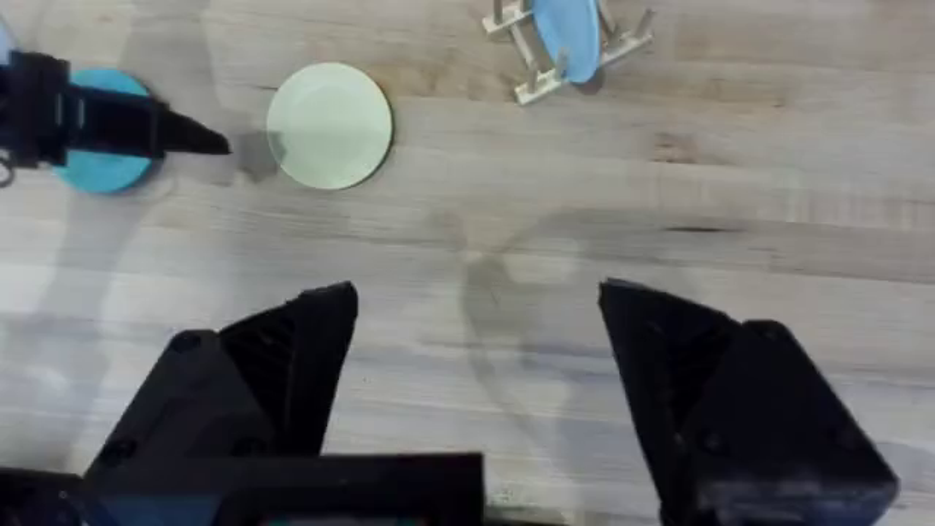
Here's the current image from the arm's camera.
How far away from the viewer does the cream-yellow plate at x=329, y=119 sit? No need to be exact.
19 inches

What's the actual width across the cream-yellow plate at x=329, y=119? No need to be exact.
5 inches

